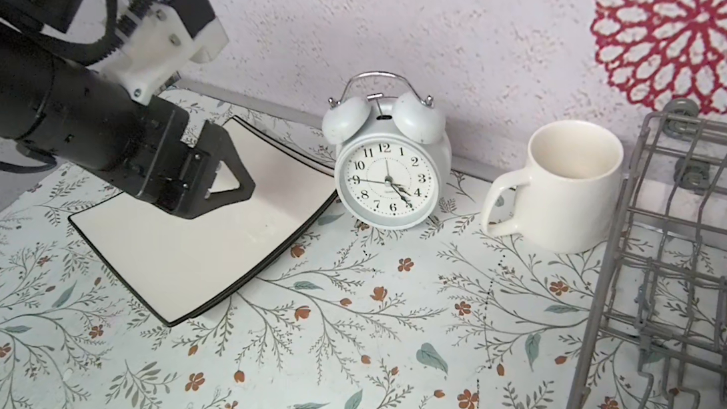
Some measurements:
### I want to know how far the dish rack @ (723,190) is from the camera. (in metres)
0.425 metres.

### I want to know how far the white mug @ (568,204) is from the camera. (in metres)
0.389 metres.

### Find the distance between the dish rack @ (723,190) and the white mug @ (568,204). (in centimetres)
16.6 centimetres.

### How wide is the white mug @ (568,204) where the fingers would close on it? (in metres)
0.093 metres.

